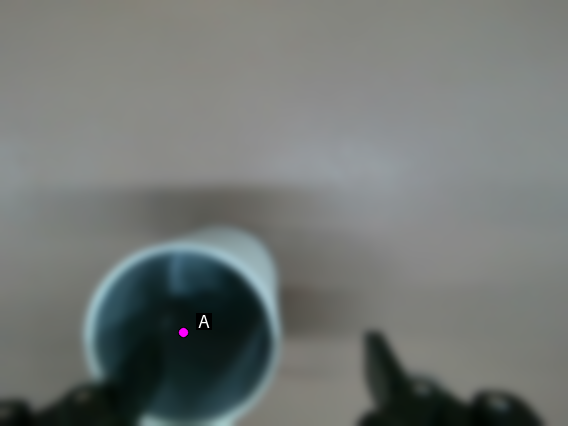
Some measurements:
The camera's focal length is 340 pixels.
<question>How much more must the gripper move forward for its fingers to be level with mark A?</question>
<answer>4.5 centimetres</answer>
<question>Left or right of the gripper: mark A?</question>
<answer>left</answer>
